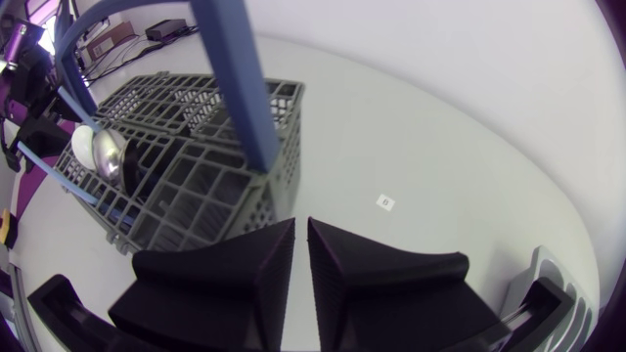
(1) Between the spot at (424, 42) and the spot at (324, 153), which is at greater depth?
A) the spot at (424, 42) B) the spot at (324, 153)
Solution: A
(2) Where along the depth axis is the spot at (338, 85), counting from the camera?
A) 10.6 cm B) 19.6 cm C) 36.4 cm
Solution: C
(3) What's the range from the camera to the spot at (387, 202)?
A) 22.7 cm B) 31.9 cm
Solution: A
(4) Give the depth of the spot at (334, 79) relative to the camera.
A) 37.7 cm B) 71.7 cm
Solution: A
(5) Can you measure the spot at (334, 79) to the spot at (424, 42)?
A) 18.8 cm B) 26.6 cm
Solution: A
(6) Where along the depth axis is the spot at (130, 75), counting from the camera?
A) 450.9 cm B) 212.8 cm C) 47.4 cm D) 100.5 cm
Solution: C
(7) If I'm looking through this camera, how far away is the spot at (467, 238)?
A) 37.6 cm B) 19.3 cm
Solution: B
